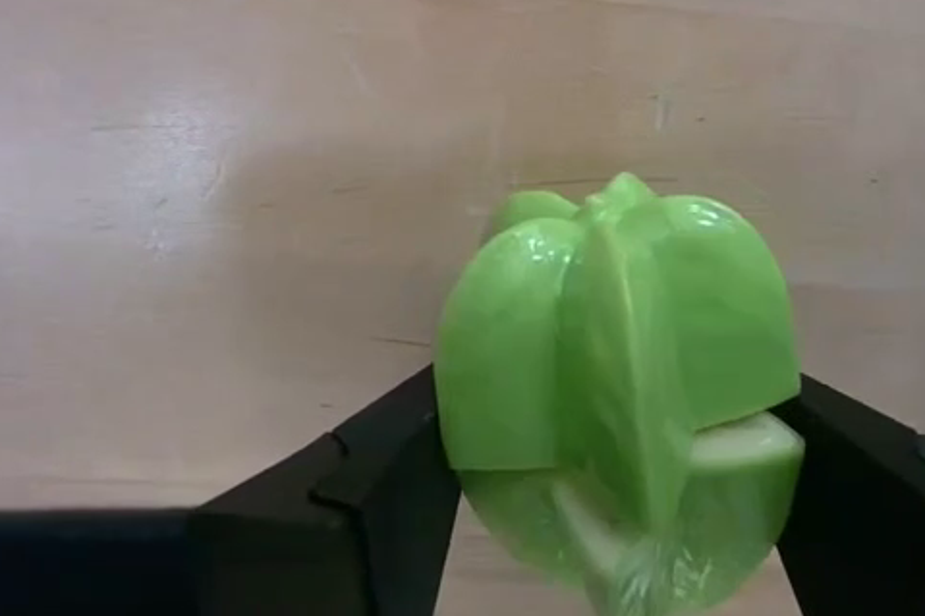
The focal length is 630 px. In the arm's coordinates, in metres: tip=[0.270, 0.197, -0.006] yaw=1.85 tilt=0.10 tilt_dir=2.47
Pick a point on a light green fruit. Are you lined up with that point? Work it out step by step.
Light green fruit: pixel (613, 389)
Going straight down, the gripper lands at: (616, 387)
Error right in the picture ≈ -0.005 m
Error up in the picture ≈ 0.014 m
Picture right, in the arm's axes = (cos(yaw), sin(yaw)) = (cos(1.85), sin(1.85)) = (-0.276, 0.961)
Picture up, in the arm's axes = (-sin(yaw), cos(yaw)) = (-0.961, -0.276)
Move = error right · picture right + error up · picture up = -0.005 · (-0.276, 0.961) + 0.014 · (-0.961, -0.276) = (-0.012, -0.009) m
Target = tip + move = (0.270, 0.197) + (-0.012, -0.009) = (0.258, 0.188) m
Length of the move = √((-0.012)² + (-0.009)²) = 0.015 m
Lined up (within 0.02 m)? 0.015 < 0.02, so yes
